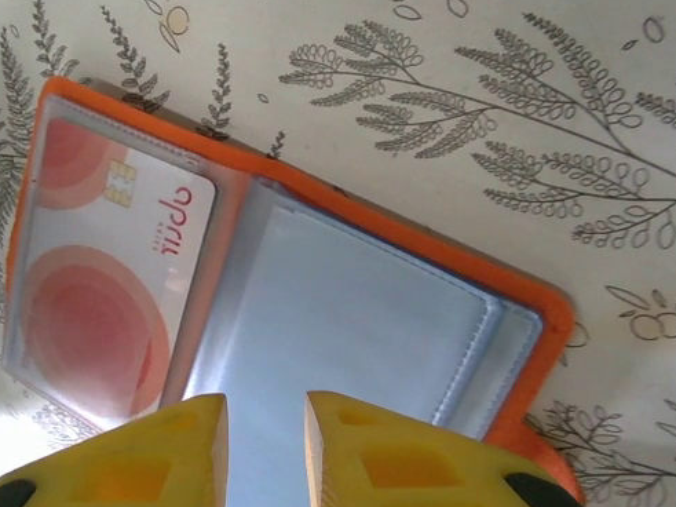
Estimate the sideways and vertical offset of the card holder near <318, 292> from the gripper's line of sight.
right 1.3 centimeters, up 0.0 centimeters
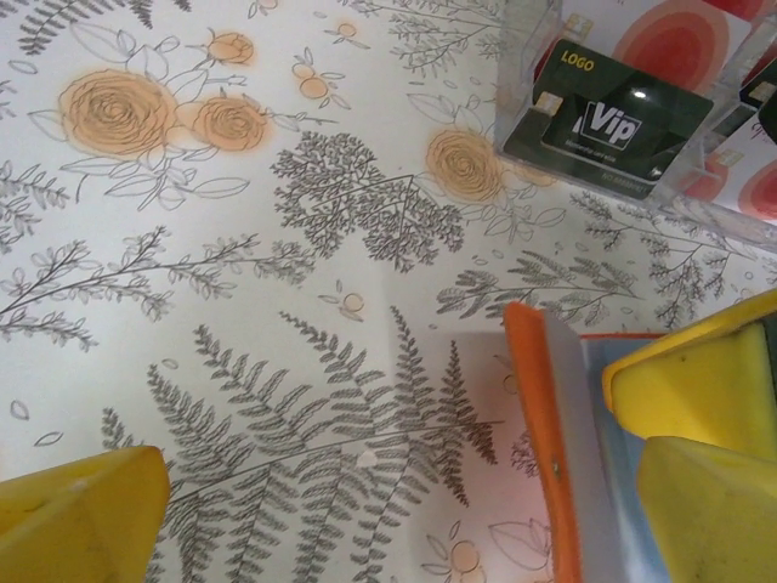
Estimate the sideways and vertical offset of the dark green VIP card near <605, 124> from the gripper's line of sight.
right 9.9 centimeters, up 4.6 centimeters
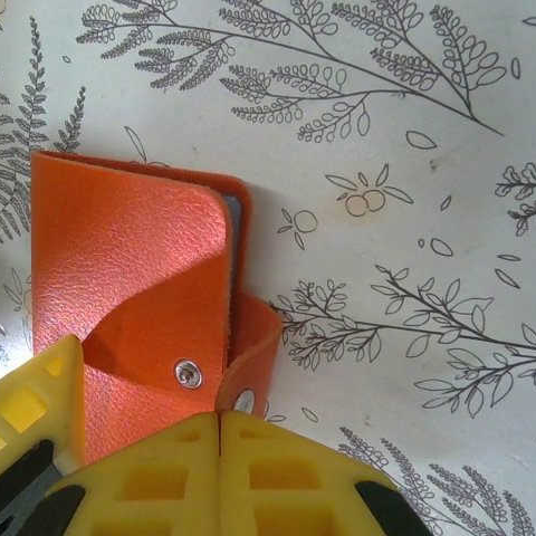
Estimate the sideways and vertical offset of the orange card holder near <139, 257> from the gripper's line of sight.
left 2.0 centimeters, up 2.6 centimeters
